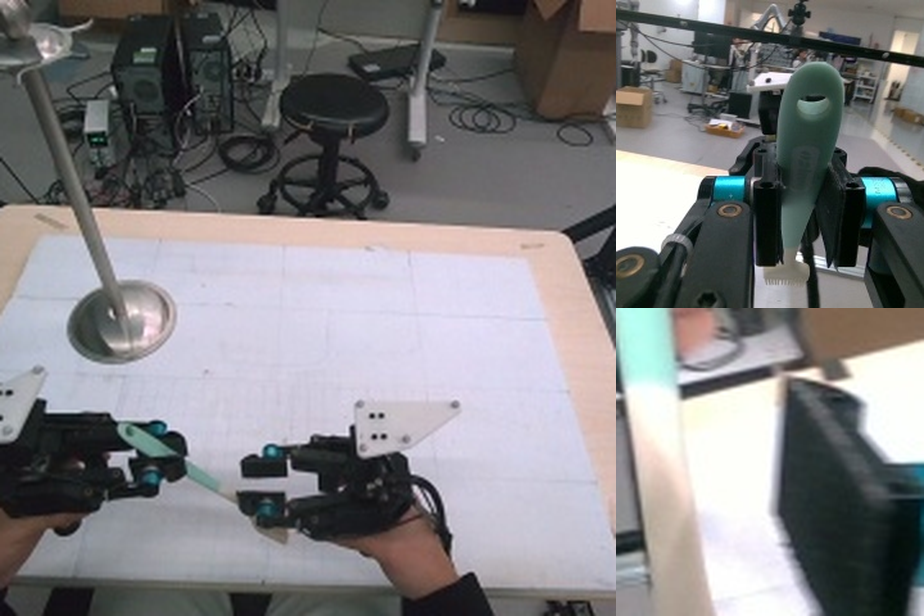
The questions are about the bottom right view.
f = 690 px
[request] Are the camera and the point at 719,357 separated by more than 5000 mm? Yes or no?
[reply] no
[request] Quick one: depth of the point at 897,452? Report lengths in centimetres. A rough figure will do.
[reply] 45 cm
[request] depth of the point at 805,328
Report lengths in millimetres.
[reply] 2005 mm
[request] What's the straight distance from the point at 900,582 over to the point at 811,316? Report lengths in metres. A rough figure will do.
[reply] 1.94 m
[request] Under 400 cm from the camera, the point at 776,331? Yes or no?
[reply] yes
